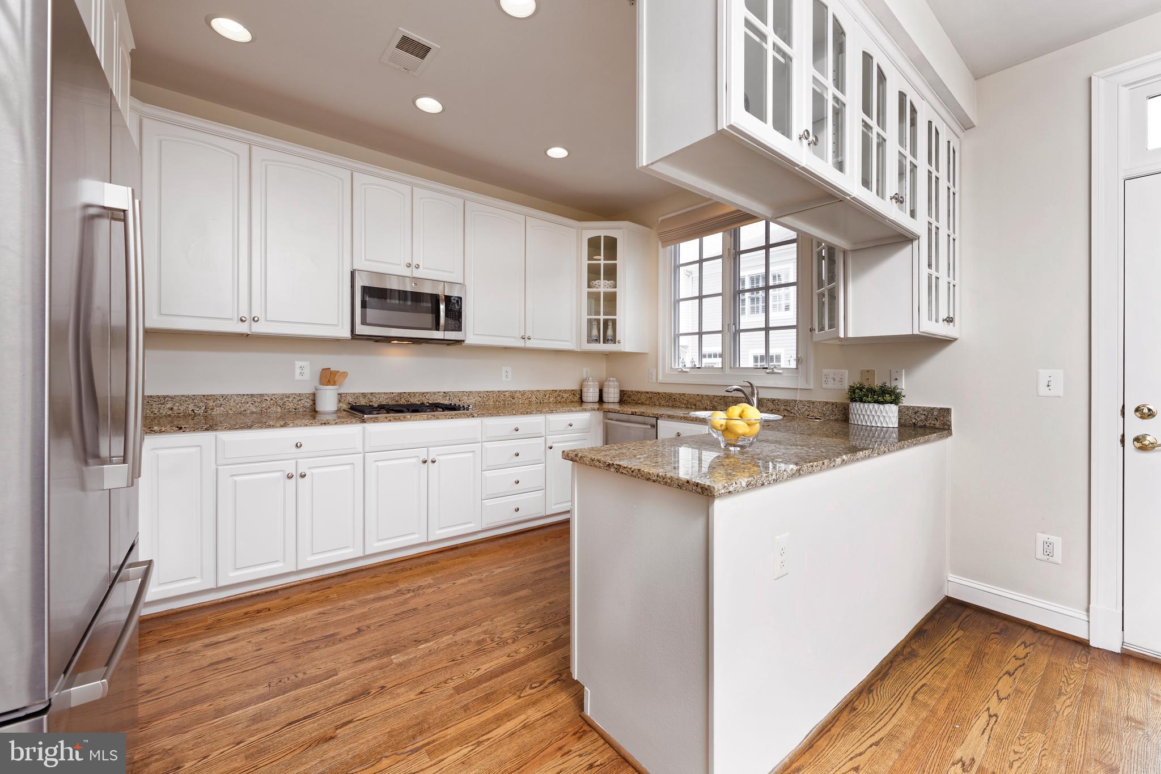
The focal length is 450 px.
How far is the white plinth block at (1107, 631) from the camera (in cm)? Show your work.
Edges: (1106, 607), (1106, 649)
Actual span ≈ 19.0 cm
Apparent span = 649 - 607 = 42 px
Depth = focal length * actual span / apparent span = 450 * 19.0 / 42 = 203.6 cm
